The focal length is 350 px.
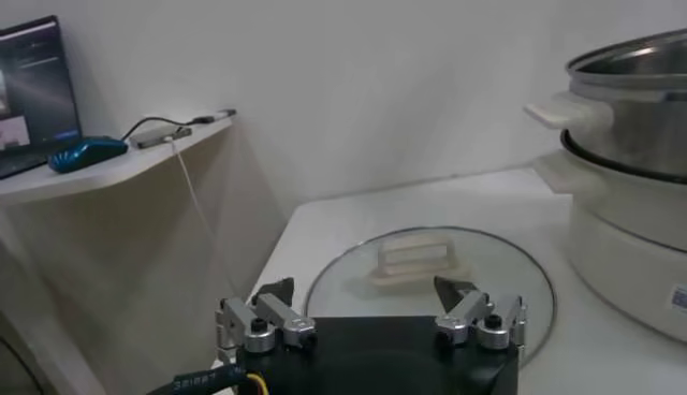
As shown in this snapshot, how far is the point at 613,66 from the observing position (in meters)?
0.39

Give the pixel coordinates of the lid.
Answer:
(516, 281)

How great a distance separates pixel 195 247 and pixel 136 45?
0.46 metres

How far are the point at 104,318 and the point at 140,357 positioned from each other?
0.16 m

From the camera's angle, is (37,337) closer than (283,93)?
No

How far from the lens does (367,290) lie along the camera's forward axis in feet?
1.46

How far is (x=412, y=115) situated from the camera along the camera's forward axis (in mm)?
682

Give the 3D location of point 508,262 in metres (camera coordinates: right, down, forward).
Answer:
(0.199, 0.076, 0.434)

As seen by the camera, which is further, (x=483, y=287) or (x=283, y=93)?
(x=283, y=93)

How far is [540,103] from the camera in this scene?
0.33 metres

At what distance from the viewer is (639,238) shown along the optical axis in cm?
28.8

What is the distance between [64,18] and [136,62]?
15.7 cm

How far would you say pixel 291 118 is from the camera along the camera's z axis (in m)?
0.72

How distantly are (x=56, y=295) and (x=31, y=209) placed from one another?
26.7 centimetres

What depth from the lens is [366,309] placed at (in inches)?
16.25

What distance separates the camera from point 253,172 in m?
0.77

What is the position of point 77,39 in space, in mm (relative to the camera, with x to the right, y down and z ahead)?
(-550, -330, 713)

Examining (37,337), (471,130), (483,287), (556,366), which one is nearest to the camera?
(556,366)
